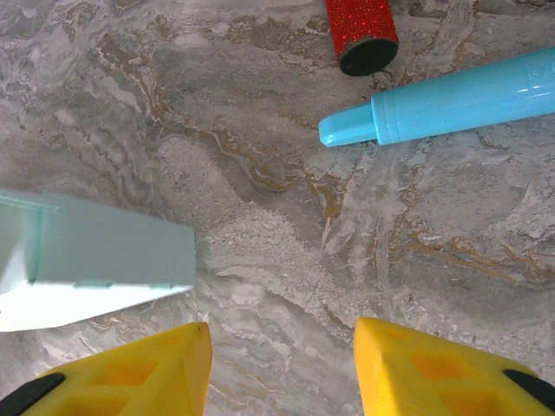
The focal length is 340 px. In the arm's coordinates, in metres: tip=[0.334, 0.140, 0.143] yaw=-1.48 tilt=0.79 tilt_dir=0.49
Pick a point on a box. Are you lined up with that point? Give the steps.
Box: pixel (95, 251)
Going straight down, the gripper lands at: (356, 317)
Gap right in the picture: about -0.109 m
Gap up in the picture: about 0.035 m
Picture right, in the arm's axes = (cos(yaw), sin(yaw)) = (cos(-1.48), sin(-1.48)) = (0.091, -0.996)
Picture up, in the arm's axes = (-sin(yaw), cos(yaw)) = (0.996, 0.091)
Move = gap right * picture right + gap up * picture up = -0.109 * (0.091, -0.996) + 0.035 * (0.996, 0.091) = (0.025, 0.112) m
Target = tip + move = (0.334, 0.140) + (0.025, 0.112) = (0.359, 0.252) m
Distance to move = sqrt(0.025^2 + 0.112^2) = 0.115 m
Lined up (within 0.02 m)? 0.115 >= 0.02, so no
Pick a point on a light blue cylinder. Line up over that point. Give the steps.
Light blue cylinder: pixel (460, 104)
Going straight down, the gripper lands at: (356, 317)
Gap right in the picture: about 0.069 m
Gap up in the picture: about 0.111 m
Picture right, in the arm's axes = (cos(yaw), sin(yaw)) = (cos(-1.48), sin(-1.48)) = (0.091, -0.996)
Picture up, in the arm's axes = (-sin(yaw), cos(yaw)) = (0.996, 0.091)
Move = gap right * picture right + gap up * picture up = 0.069 * (0.091, -0.996) + 0.111 * (0.996, 0.091) = (0.117, -0.059) m
Target = tip + move = (0.334, 0.140) + (0.117, -0.059) = (0.451, 0.081) m
Distance to move = sqrt(0.117^2 + (-0.059)^2) = 0.131 m
Lined up to begin with (within 0.02 m)? 0.131 >= 0.02, so no
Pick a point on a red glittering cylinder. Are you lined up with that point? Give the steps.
Red glittering cylinder: pixel (362, 30)
Going straight down, the gripper lands at: (356, 317)
Gap right in the picture: about 0.023 m
Gap up in the picture: about 0.167 m
Picture right, in the arm's axes = (cos(yaw), sin(yaw)) = (cos(-1.48), sin(-1.48)) = (0.091, -0.996)
Picture up, in the arm's axes = (-sin(yaw), cos(yaw)) = (0.996, 0.091)
Move = gap right * picture right + gap up * picture up = 0.023 * (0.091, -0.996) + 0.167 * (0.996, 0.091) = (0.168, -0.008) m
Target = tip + move = (0.334, 0.140) + (0.168, -0.008) = (0.502, 0.132) m
Distance to move = sqrt(0.168^2 + (-0.008)^2) = 0.168 m
Lined up (within 0.02 m)? 0.168 >= 0.02, so no
